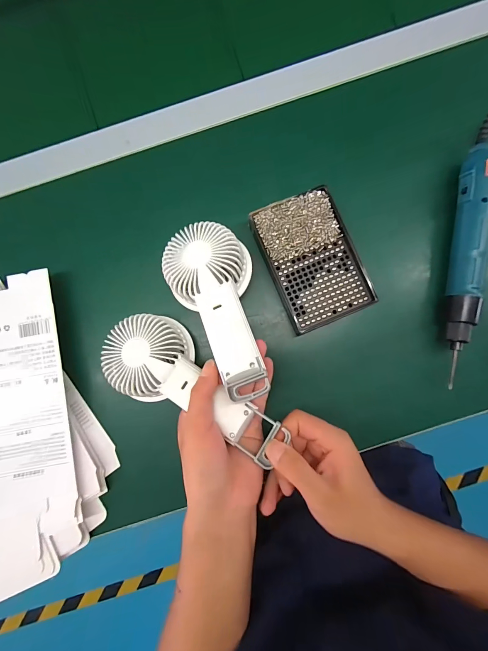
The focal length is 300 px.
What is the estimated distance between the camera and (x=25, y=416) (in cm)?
30.1

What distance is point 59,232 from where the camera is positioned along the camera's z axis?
1.119 ft

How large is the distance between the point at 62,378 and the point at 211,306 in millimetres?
177

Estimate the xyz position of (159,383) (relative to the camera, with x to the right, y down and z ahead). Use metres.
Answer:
(-0.080, 0.054, 0.280)

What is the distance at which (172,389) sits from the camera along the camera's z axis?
28.1 cm

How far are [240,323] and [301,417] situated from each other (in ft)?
0.33

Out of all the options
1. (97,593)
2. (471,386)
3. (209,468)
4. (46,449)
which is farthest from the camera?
(97,593)

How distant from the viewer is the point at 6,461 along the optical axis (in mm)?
295

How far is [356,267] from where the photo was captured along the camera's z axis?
1.041 ft

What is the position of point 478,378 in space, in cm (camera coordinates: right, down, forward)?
(26.0, 5.9, 33.1)

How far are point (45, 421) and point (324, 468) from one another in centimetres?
27.5

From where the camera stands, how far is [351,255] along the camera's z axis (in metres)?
0.32

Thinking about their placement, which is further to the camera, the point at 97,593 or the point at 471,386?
the point at 97,593

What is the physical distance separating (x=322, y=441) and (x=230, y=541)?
11.0 cm

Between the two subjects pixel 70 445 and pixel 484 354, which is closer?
pixel 70 445

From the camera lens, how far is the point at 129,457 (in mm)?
331

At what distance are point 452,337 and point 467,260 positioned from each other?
0.08m

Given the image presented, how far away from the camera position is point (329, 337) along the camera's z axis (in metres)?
0.36

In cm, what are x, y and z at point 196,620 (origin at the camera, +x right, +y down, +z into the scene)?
(-4.1, 25.3, 25.6)

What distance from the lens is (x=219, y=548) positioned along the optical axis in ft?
0.79

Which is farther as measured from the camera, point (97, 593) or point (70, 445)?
point (97, 593)

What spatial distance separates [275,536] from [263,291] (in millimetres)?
284

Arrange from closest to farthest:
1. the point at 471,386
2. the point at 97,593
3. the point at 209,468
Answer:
the point at 209,468 → the point at 471,386 → the point at 97,593
